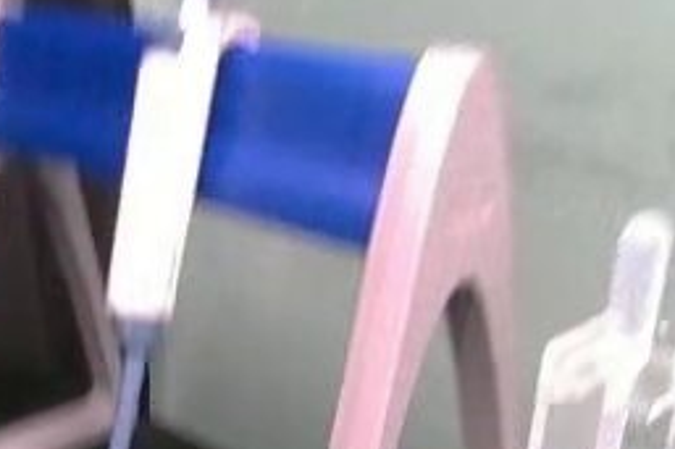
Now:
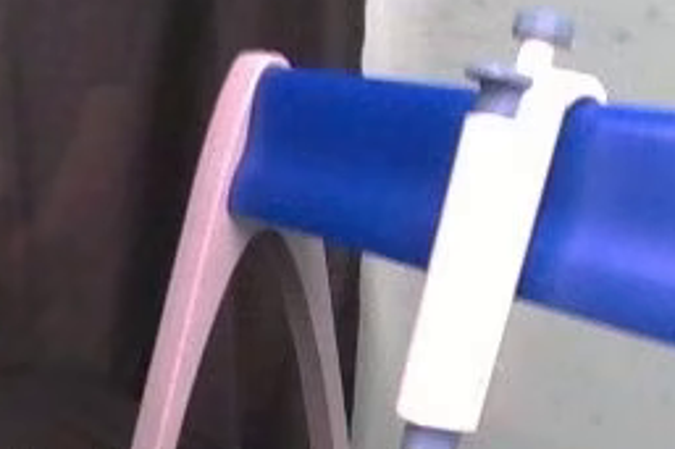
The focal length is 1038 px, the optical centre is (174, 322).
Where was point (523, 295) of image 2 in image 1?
[208, 197]
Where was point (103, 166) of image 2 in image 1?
out of view
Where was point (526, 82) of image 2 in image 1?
[185, 27]
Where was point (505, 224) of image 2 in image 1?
[179, 144]
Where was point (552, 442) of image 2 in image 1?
[320, 323]
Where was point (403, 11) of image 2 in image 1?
out of view
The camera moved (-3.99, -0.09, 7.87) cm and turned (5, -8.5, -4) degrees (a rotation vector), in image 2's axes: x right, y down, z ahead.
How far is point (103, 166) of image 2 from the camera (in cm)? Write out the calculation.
Same point in image 1: out of view, so can't triangulate
Estimated depth ~ 83.6 cm
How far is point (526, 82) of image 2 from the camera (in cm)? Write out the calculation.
Same point in image 1: (185, 27)
Lens distortion: small
Without the rotation = (185, 27) rotated by (-5, 8.5, 4) degrees = (356, 126)
Disparity in x = 356 - 526 = -170 px
Pixels from centre = 356 - 174 = 182 px
Depth = (focal length * move right - pixels from centre * move ahead) / disparity = (1038 * (-3.99) - 182 * 7.87) / (-170) = (-4141.62 - 1432.34) / (-170) = -5573.96 / (-170) = 32.8 cm
